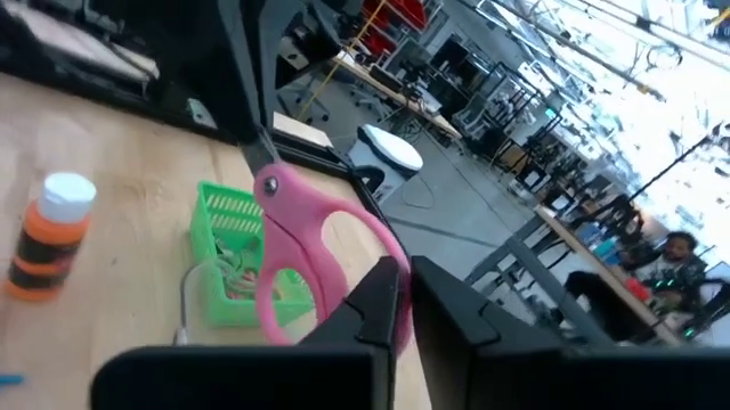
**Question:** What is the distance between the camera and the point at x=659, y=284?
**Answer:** Approx. 91.4 in.

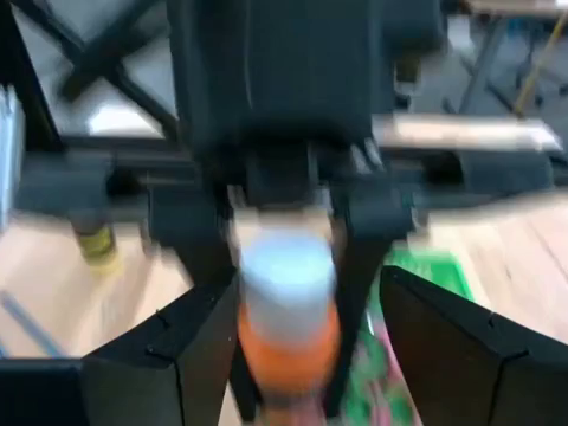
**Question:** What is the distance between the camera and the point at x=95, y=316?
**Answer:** Approx. 13.1 in.

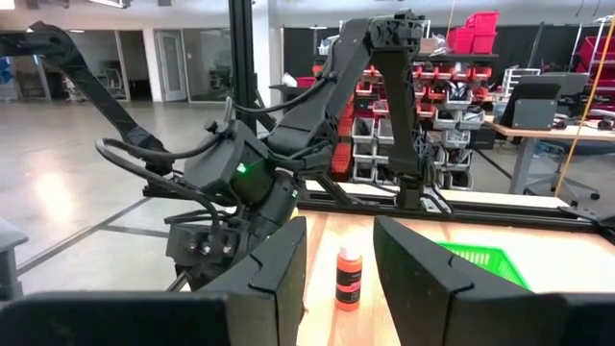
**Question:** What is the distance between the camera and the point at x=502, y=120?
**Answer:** Approx. 80.8 in.

